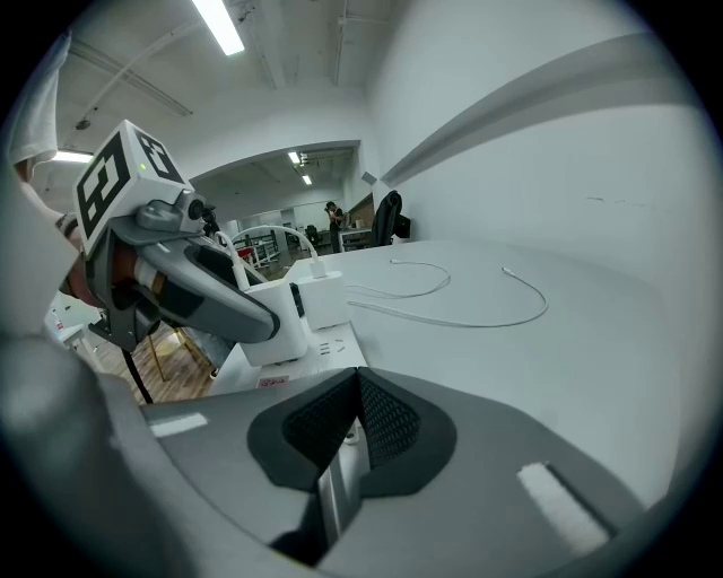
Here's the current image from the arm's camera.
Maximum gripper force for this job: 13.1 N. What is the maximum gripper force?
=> The maximum gripper force is 13.1 N.
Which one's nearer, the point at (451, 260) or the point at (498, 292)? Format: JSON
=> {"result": "point at (498, 292)"}
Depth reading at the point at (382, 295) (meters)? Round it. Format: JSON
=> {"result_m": 0.32}
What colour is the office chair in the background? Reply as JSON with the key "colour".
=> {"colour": "black"}
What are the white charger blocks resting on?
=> A white power strip
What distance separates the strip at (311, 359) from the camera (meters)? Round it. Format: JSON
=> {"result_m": 0.15}
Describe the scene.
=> A gripper is seen up close over a white table, with another gripper carrying a black-and-white marker cube reaching in from the left. White charger blocks sit on a power strip, and white cables lie on the table. Behind them is a large indoor workspace with ceiling lights, a chair and a person in the distance.
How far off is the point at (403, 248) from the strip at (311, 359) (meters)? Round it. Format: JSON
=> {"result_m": 0.72}
